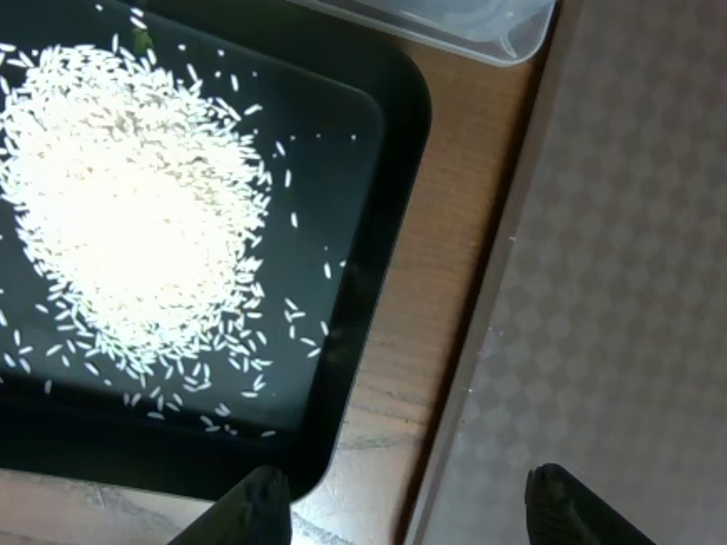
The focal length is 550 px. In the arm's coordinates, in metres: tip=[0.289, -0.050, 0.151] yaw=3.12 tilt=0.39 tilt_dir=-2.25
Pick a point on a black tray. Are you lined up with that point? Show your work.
Black tray: pixel (338, 86)
Going straight down, the gripper lands at: (315, 323)
Offset right in the image ≈ 0.011 m
Offset up in the image ≈ 0.103 m
Image right, in the arm's axes = (cos(yaw), sin(yaw)) = (cos(3.12), sin(3.12)) = (-1.000, 0.022)
Image up, in the arm's axes = (-sin(yaw), cos(yaw)) = (-0.022, -1.000)
Move = offset right × image right + offset up × image up = 0.011 × (-1.000, 0.022) + 0.103 × (-0.022, -1.000) = (-0.013, -0.103) m
Target = tip + move = (0.289, -0.050) + (-0.013, -0.103) = (0.276, -0.153) m
Length of the move = √((-0.013)² + (-0.103)²) = 0.104 m
Lined up (within 0.02 m)? 0.104 ≥ 0.02, so no
